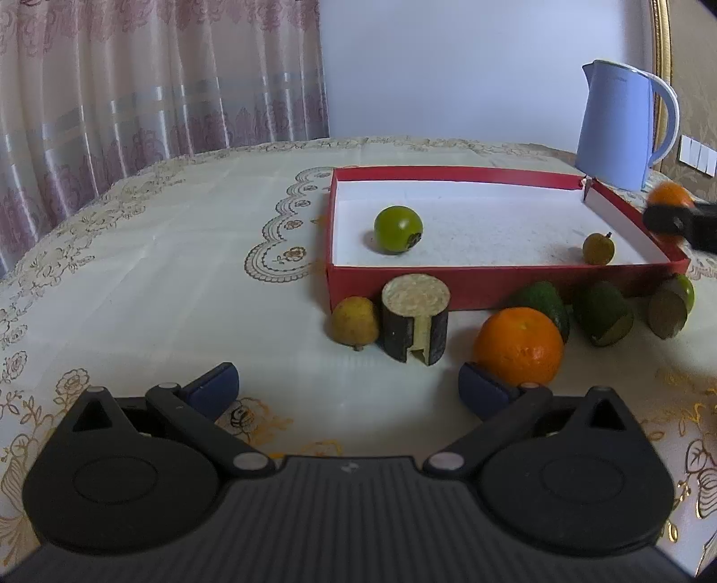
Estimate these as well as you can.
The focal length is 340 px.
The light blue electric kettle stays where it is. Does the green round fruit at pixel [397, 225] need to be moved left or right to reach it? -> right
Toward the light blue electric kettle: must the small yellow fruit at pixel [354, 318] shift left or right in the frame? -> right
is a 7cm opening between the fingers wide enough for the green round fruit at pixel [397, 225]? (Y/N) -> Y
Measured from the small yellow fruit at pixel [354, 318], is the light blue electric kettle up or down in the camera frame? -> up
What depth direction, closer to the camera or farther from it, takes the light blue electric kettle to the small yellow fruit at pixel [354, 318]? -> closer
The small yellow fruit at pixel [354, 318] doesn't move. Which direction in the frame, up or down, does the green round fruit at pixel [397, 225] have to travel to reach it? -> down
